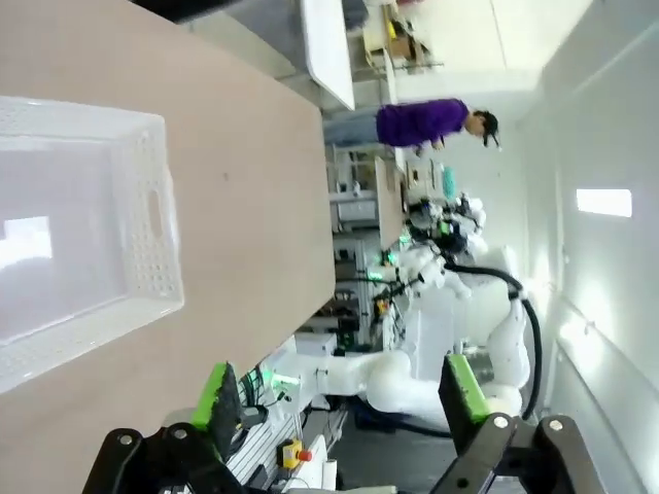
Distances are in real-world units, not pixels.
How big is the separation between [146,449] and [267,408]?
3.141ft

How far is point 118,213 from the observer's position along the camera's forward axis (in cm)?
38.2

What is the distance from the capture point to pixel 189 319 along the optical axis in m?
0.503

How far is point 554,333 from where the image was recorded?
333.3 centimetres

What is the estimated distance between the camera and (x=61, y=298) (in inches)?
11.97

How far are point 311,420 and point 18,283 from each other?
2201mm

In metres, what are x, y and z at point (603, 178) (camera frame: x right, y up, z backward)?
(2.191, 0.590, -2.367)

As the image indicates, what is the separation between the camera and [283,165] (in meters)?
0.821

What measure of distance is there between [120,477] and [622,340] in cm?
298.5

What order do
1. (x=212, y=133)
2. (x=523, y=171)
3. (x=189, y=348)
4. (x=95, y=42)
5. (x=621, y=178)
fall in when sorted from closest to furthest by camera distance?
(x=95, y=42) → (x=189, y=348) → (x=212, y=133) → (x=621, y=178) → (x=523, y=171)

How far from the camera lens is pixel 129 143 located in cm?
36.8

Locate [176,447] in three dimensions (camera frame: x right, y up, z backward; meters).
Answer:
(-0.048, -0.061, -0.099)

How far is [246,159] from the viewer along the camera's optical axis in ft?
2.195

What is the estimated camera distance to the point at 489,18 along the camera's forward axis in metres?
3.249

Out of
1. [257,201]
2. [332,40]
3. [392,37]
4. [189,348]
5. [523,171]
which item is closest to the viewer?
[189,348]

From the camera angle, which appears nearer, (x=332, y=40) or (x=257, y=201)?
(x=257, y=201)

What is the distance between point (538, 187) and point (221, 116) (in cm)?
425.3

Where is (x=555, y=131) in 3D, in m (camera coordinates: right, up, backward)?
(2.351, 1.260, -3.240)

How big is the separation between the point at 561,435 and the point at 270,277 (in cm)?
68.4

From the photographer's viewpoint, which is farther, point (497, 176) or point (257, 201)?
point (497, 176)

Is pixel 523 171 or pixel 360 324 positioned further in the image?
pixel 523 171

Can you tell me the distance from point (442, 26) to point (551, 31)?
4.079 ft

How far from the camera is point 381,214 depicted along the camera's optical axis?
8.095 feet
